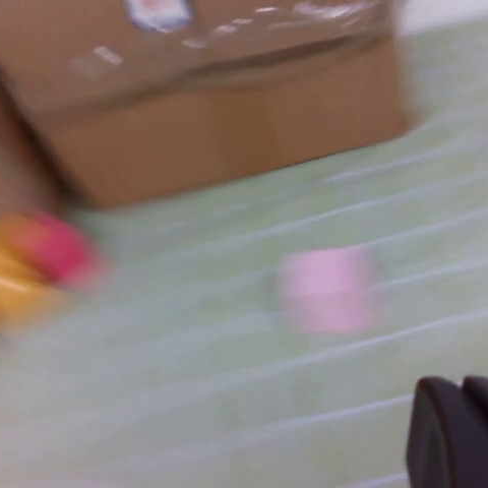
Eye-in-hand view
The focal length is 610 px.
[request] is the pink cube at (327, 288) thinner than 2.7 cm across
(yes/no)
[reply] No.
